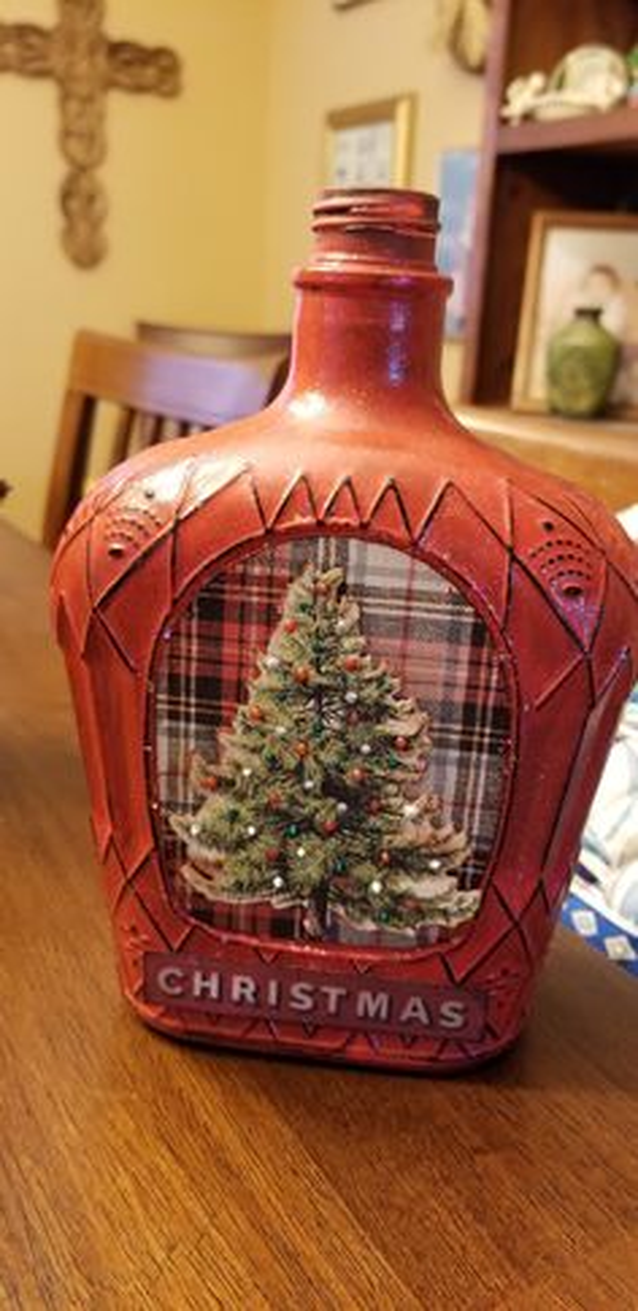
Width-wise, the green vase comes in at 0.11 meters.
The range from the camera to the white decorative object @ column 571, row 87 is 2.77 meters.
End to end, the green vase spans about 0.16 meters.
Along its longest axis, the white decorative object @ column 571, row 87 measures 0.19 meters.
